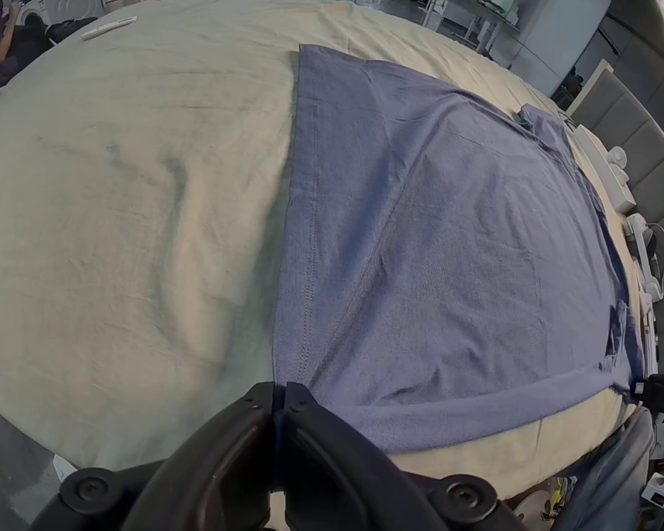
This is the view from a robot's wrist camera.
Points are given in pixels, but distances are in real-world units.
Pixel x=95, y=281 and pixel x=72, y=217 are 6.9 centimeters apart.
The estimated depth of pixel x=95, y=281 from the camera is 12.7 centimeters.
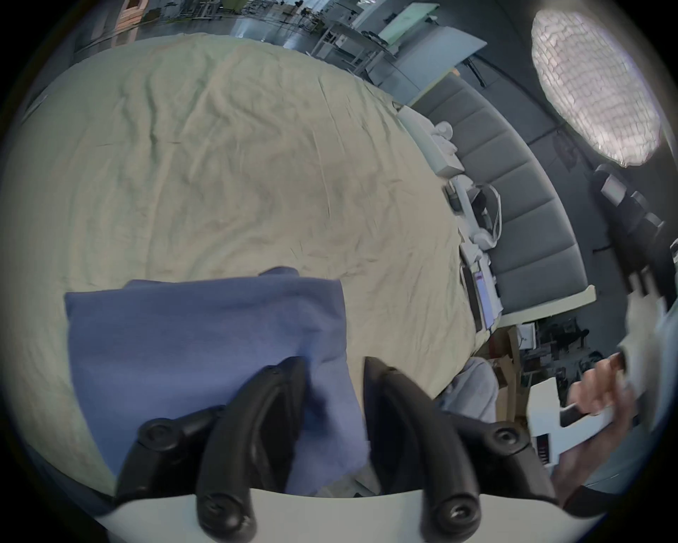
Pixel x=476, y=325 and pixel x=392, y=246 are 30.2 centimeters apart.
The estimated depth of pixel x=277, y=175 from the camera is 21.8 centimeters.
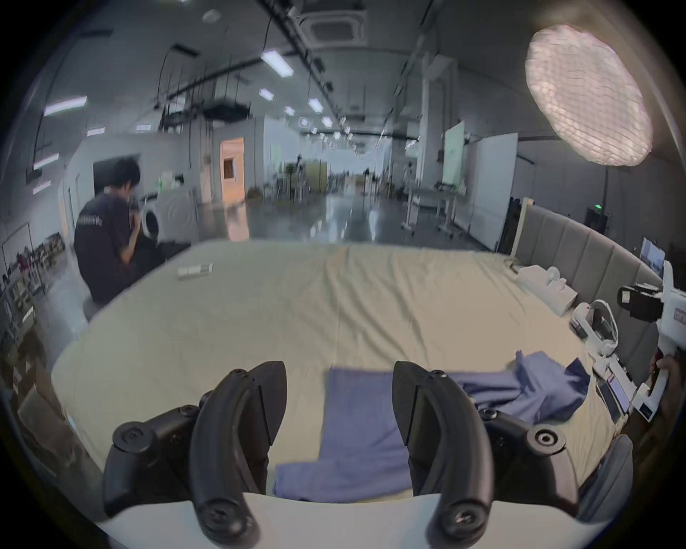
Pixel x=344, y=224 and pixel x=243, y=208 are 330.8 centimeters apart.
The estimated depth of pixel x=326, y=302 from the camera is 56.5 centimeters.
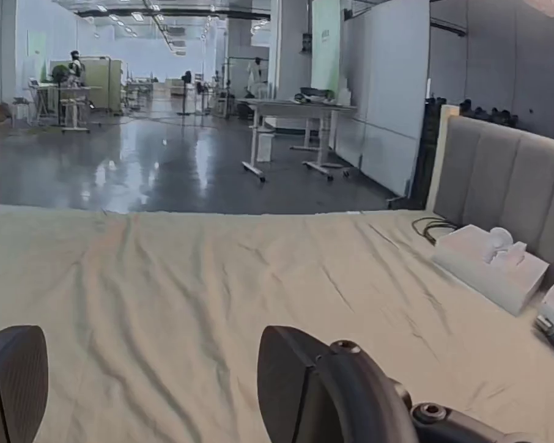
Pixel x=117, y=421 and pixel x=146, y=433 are 3.9 centimeters apart.
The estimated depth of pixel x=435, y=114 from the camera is 289.4 centimeters.
